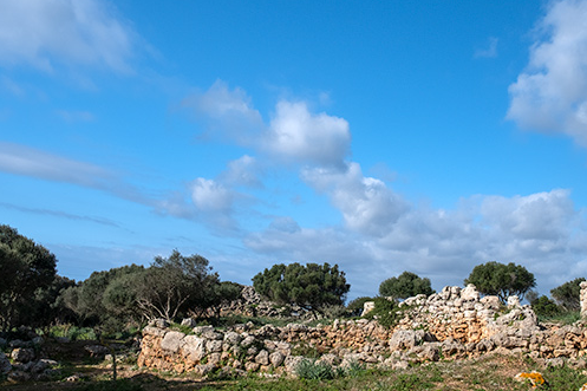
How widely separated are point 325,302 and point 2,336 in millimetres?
31731

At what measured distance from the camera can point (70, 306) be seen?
4157cm

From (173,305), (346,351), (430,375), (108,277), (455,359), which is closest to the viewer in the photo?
(430,375)

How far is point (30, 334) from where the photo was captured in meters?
28.9

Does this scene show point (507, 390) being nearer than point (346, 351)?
Yes

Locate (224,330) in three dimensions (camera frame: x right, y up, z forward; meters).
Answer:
(-3.41, -6.88, 23.40)

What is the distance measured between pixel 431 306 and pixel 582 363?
10.8 meters

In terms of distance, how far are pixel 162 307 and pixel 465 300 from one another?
886 inches

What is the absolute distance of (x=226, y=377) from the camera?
705 inches

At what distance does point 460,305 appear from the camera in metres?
23.4

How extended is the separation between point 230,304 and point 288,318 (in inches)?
454

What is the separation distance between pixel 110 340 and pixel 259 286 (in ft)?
82.4

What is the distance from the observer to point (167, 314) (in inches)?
1329

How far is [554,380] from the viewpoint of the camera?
12498 millimetres

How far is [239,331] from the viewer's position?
24.5 m

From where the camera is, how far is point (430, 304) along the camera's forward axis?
24951mm

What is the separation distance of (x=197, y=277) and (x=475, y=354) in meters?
23.6

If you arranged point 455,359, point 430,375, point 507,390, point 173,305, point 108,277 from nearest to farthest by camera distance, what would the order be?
1. point 507,390
2. point 430,375
3. point 455,359
4. point 173,305
5. point 108,277

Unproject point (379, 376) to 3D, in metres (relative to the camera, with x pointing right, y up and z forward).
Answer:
(3.03, -6.38, 15.66)

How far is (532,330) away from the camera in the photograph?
16.4 metres

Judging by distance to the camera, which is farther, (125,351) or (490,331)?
(125,351)

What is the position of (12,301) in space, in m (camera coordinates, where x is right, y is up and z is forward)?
(-17.20, -6.73, 29.94)

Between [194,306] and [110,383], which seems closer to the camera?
[110,383]
